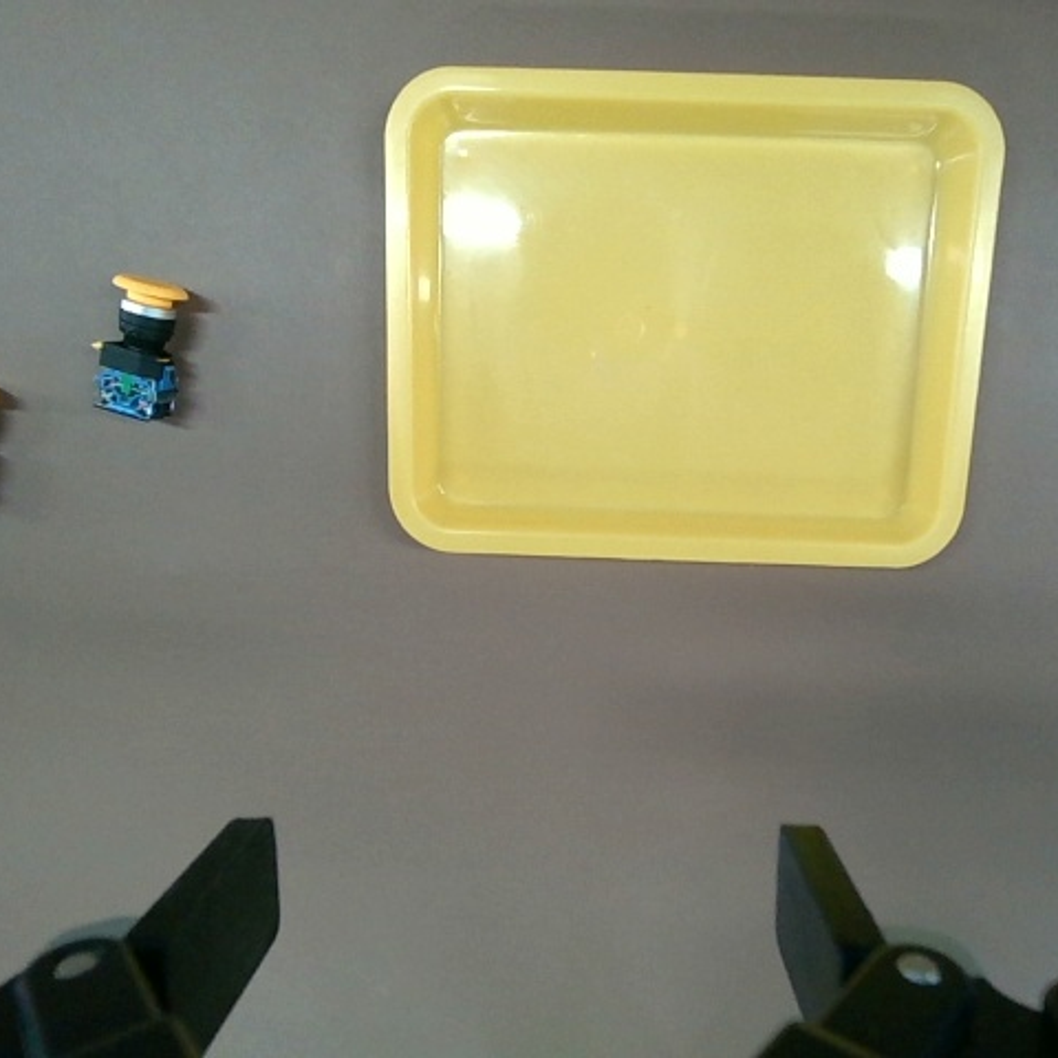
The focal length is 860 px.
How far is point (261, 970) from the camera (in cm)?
59.2
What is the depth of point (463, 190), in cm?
48.9
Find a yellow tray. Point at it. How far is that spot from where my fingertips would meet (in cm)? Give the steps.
Where the fingertips would meet: at (535, 843), depth ~ 16.4 cm
Yellow tray: at (686, 298), depth ~ 49.8 cm
Forward = object depth - fingertip depth = 49.8 - 16.4 = 33.4 cm
Right of the fingertips ~ 6.6 cm
Down from the fingertips ~ -19.6 cm
Straight-line distance = sqrt(forward**2 + right**2 + down**2) = sqrt(33.4**2 + 6.6**2 + (-19.6)**2) = 39.3 cm
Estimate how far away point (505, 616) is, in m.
0.538
